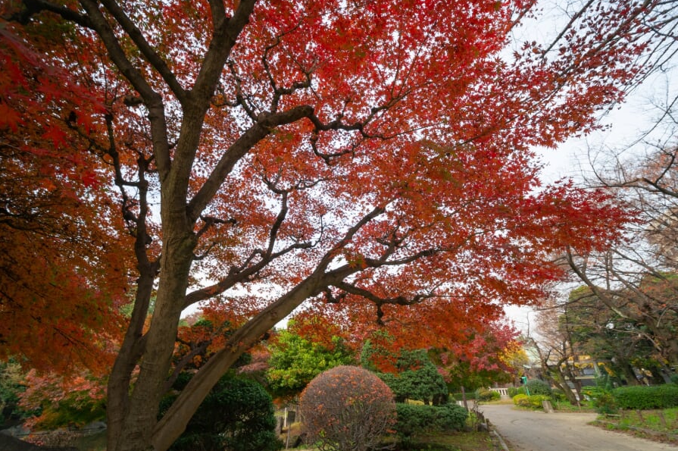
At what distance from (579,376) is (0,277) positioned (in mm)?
45002

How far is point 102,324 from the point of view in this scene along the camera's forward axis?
5570mm

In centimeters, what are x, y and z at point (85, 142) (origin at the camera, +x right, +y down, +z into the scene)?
(-413, -134, 537)

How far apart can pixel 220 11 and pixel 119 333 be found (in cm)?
593

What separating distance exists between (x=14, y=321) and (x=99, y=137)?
126 inches

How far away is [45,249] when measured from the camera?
5.03 meters

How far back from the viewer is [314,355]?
16.0 metres

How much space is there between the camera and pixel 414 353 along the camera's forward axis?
1347 centimetres

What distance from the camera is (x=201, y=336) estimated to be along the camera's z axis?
7.93 m

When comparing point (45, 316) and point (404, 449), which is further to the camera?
point (404, 449)

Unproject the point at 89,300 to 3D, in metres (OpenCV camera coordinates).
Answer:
(-3.93, 1.19, 5.17)

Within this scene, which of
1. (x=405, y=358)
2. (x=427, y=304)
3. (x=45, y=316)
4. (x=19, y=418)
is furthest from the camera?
(x=19, y=418)

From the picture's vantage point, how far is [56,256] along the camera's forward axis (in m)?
5.18

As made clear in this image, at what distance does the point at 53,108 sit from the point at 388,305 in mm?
7552

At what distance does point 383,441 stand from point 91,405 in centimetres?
1174

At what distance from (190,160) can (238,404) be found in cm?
662

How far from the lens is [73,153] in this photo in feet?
14.3

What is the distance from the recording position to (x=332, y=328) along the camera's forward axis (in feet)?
27.4

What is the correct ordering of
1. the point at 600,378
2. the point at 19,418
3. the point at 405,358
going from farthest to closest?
the point at 600,378 → the point at 19,418 → the point at 405,358

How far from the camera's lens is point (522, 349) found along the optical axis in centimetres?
3092

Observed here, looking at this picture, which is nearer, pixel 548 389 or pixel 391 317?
pixel 391 317

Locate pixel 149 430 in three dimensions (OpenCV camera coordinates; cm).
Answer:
(-209, 227, 360)

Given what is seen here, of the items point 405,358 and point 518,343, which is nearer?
point 405,358
